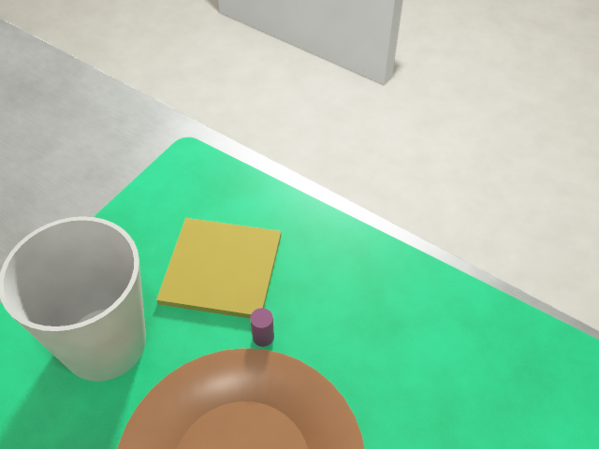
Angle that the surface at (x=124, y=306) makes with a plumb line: 7°
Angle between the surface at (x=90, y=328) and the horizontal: 83°
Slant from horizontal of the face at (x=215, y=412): 2°
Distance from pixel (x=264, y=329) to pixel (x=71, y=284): 14 cm
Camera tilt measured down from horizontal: 52°
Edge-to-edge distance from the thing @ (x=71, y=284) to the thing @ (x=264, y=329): 7 cm
